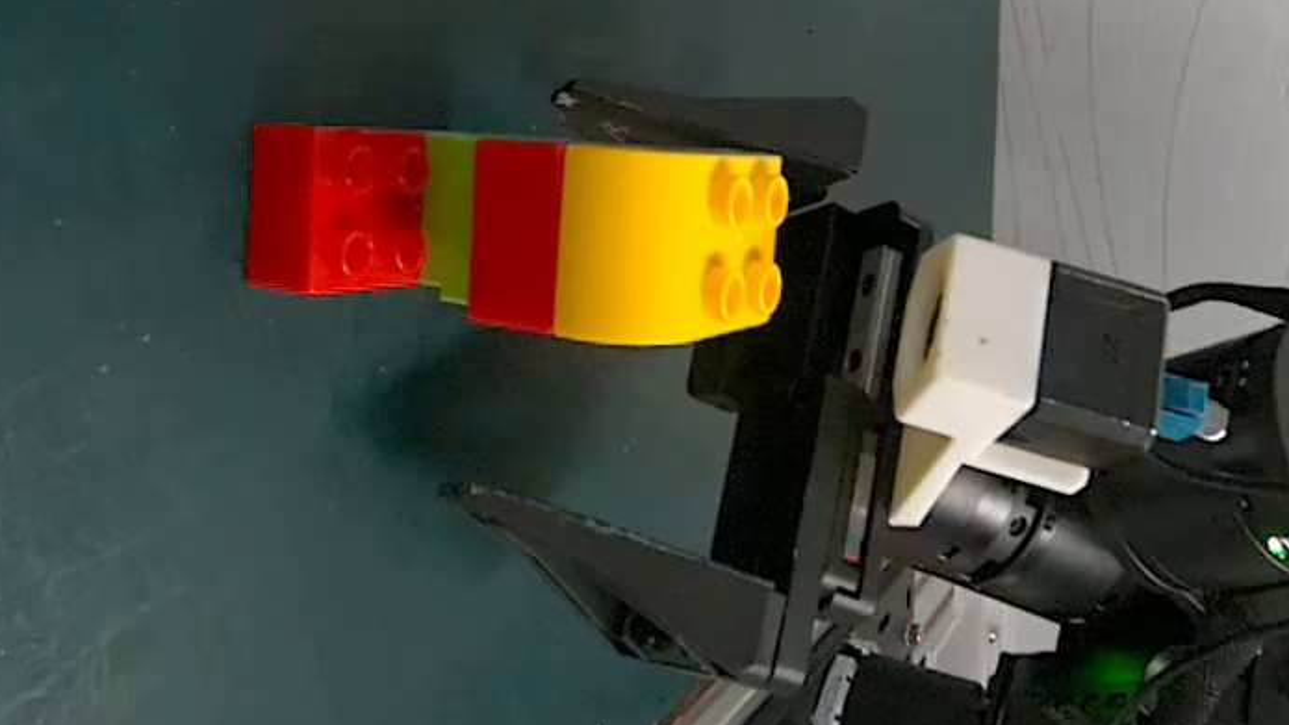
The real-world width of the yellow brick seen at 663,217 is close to 3 cm.
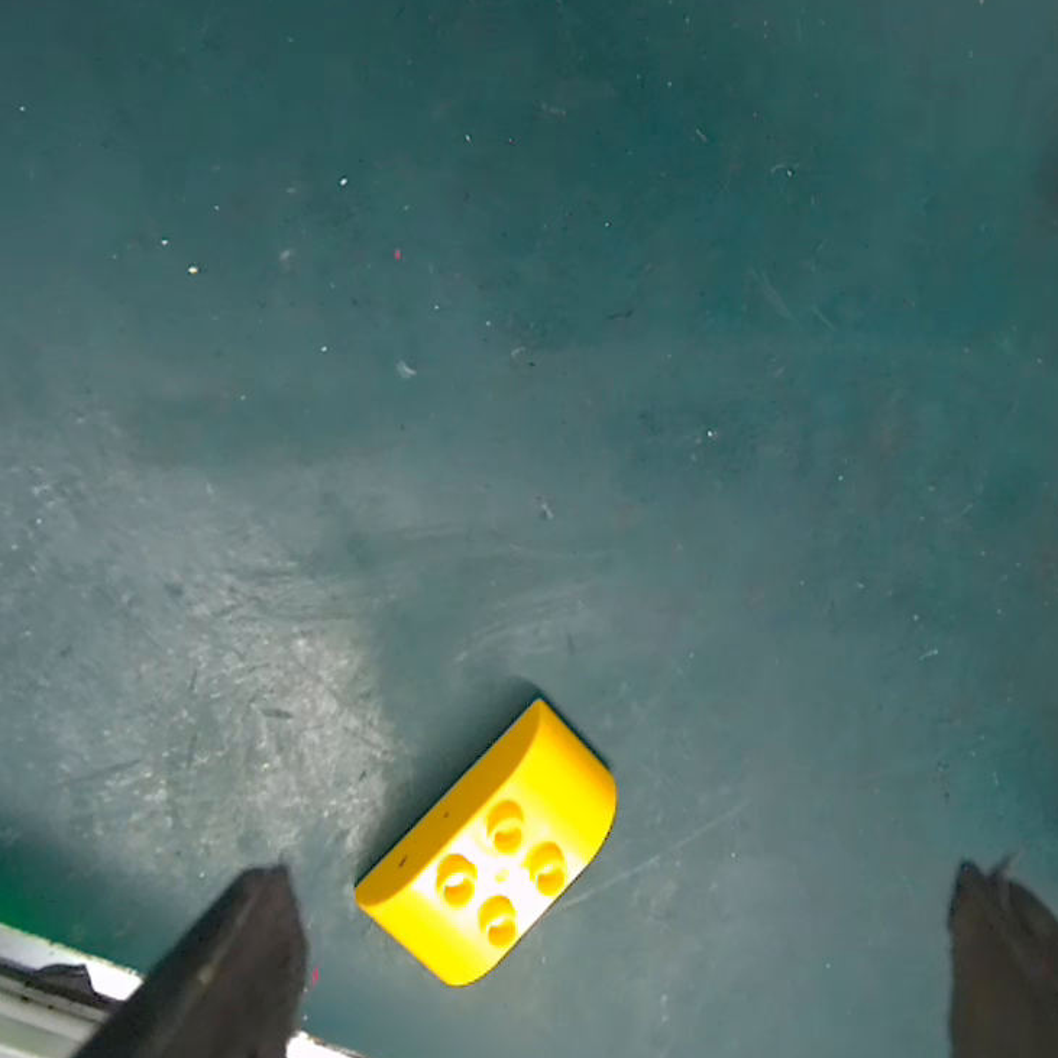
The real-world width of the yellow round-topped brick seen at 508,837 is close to 4 cm.
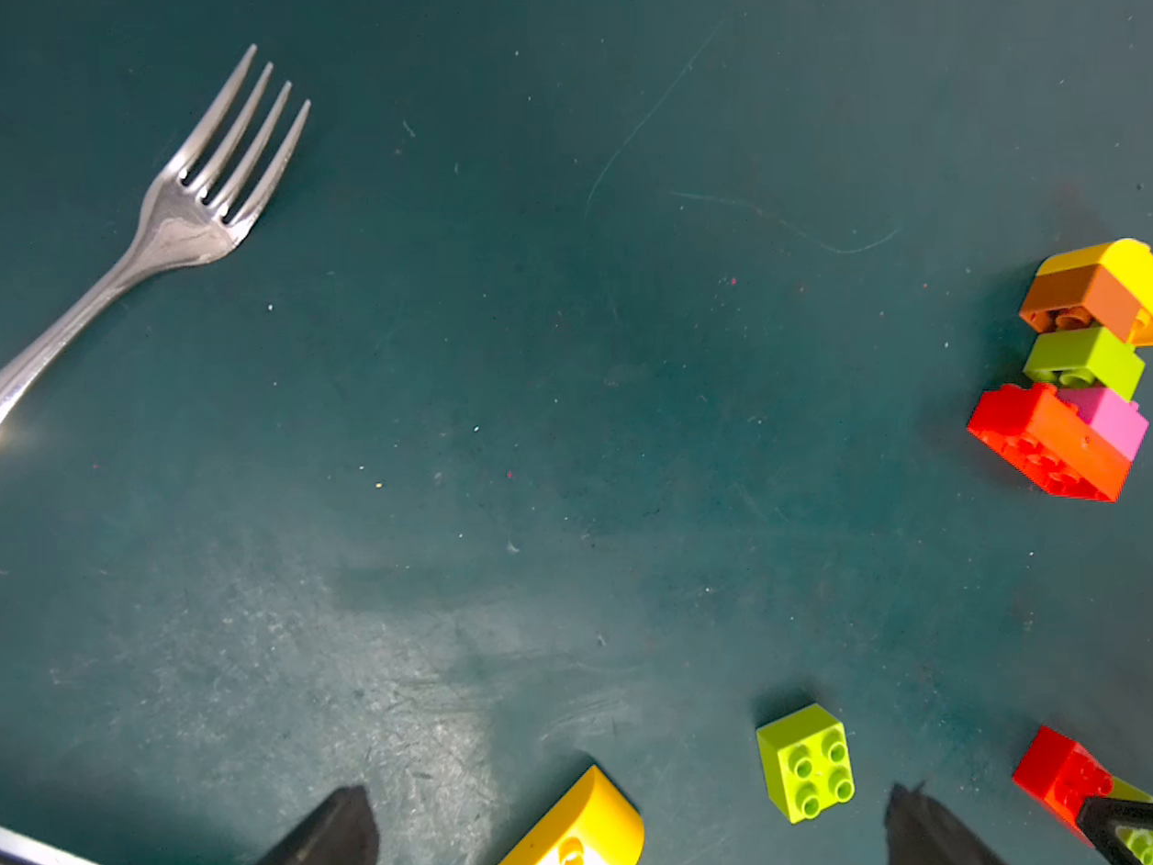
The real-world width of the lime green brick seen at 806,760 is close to 4 cm.
